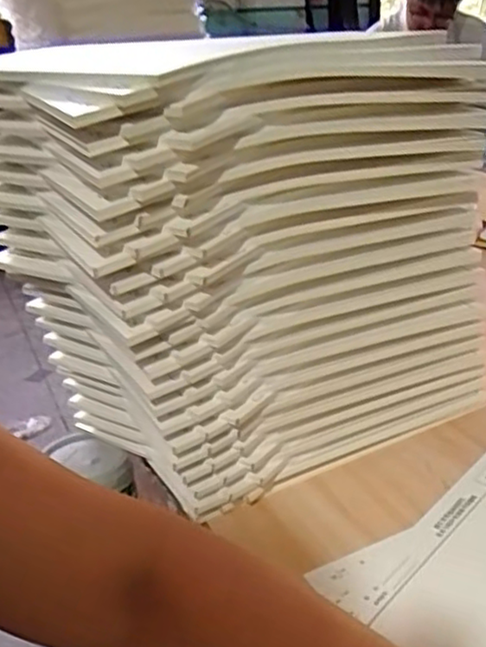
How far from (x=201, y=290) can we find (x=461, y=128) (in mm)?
288

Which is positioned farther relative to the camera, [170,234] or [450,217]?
[450,217]

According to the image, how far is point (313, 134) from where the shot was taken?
56.4 cm

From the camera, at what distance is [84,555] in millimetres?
330

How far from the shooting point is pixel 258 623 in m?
0.33

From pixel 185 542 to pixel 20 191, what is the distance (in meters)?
0.41

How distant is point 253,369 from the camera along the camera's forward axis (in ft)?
2.03

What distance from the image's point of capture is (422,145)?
0.62 metres

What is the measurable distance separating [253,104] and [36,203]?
0.709 ft

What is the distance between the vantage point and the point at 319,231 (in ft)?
2.01

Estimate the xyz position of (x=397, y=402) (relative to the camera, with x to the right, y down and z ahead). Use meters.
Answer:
(0.168, 0.085, 0.729)

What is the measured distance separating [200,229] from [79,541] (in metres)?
0.28

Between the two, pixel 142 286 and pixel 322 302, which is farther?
pixel 322 302

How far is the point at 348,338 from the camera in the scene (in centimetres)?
67.3

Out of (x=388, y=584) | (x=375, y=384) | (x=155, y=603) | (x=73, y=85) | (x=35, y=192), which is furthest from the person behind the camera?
(x=375, y=384)

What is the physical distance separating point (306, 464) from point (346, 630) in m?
0.36

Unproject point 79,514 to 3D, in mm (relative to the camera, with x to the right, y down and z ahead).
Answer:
(-78, 92, 333)

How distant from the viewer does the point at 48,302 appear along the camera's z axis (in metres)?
0.73

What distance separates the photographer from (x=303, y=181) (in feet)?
1.90

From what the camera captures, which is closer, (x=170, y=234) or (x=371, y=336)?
(x=170, y=234)

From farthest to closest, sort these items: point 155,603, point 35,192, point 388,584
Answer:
point 35,192, point 388,584, point 155,603

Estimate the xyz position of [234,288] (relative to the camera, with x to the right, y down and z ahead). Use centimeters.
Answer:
(-0.5, -2.8, 58.1)

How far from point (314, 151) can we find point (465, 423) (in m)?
0.38
